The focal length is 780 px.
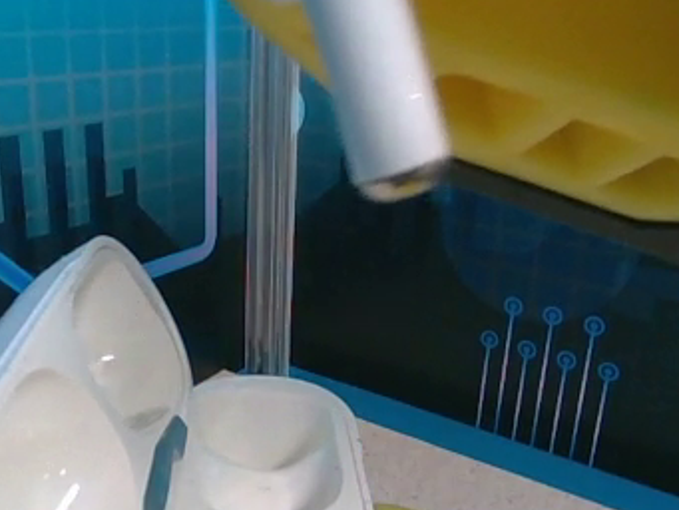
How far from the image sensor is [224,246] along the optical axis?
0.82 m

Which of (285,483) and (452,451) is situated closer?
(285,483)

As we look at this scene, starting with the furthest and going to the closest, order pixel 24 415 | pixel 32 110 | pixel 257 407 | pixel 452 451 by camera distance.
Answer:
pixel 452 451
pixel 32 110
pixel 257 407
pixel 24 415

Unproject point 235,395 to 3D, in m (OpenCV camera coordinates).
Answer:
(-0.012, 0.016, 0.086)

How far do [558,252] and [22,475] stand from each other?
2.265ft

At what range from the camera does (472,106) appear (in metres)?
0.07

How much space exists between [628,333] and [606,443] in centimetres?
10.8

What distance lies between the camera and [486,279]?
0.76 meters

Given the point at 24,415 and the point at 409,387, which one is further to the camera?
the point at 409,387

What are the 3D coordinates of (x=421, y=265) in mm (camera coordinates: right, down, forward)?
(80, 11, 789)

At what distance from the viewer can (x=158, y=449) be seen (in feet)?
0.25

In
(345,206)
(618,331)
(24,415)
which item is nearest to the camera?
(24,415)

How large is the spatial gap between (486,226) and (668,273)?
15.8cm

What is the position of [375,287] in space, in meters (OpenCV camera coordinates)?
(0.036, 0.035, 0.824)

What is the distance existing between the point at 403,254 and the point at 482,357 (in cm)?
12.8

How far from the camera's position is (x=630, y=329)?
698 millimetres

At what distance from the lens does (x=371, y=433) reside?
2.489 feet

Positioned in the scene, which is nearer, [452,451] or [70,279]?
[70,279]

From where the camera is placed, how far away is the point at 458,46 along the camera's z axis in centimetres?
6.2

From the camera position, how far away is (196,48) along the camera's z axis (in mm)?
731

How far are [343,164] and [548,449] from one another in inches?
13.51

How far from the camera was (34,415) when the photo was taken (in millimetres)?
63

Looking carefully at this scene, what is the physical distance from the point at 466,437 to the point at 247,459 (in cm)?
72.9
